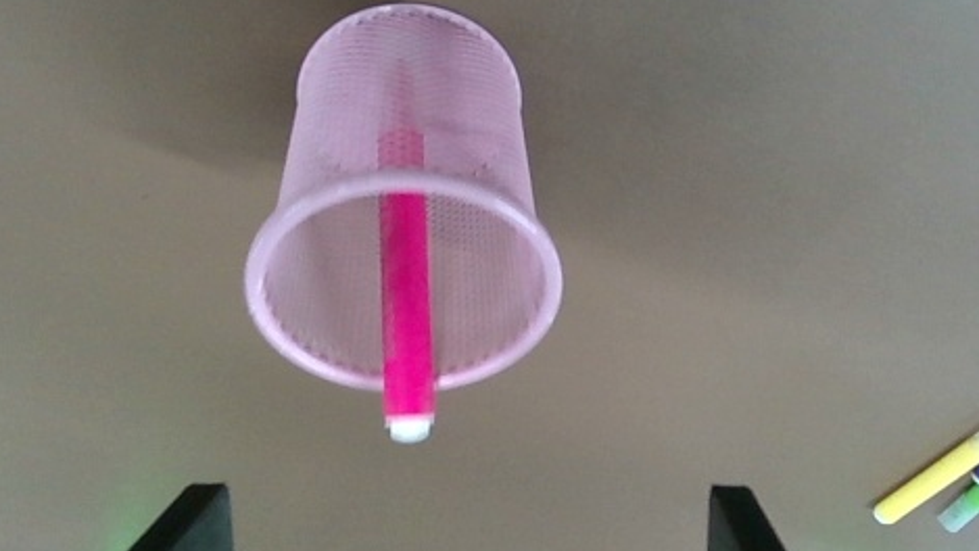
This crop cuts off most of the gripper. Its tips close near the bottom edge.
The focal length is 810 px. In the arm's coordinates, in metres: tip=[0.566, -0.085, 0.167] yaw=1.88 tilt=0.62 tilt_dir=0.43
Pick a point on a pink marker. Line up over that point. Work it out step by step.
Pink marker: pixel (406, 289)
Going straight down, the gripper lands at: (449, 88)
Offset right in the image ≈ -0.016 m
Offset up in the image ≈ -0.012 m
Image right, in the arm's axes = (cos(yaw), sin(yaw)) = (cos(1.88), sin(1.88)) = (-0.304, 0.953)
Image up, in the arm's axes = (-sin(yaw), cos(yaw)) = (-0.953, -0.304)
Move = offset right × image right + offset up × image up = -0.016 × (-0.304, 0.953) + (-0.012) × (-0.953, -0.304) = (0.016, -0.012) m
Target = tip + move = (0.566, -0.085) + (0.016, -0.012) = (0.582, -0.097) m
Distance to move = √(0.016² + (-0.012)²) = 0.02000 m
Lined up before moving (within 0.02 m)? 0.02000 ≥ 0.02, so no
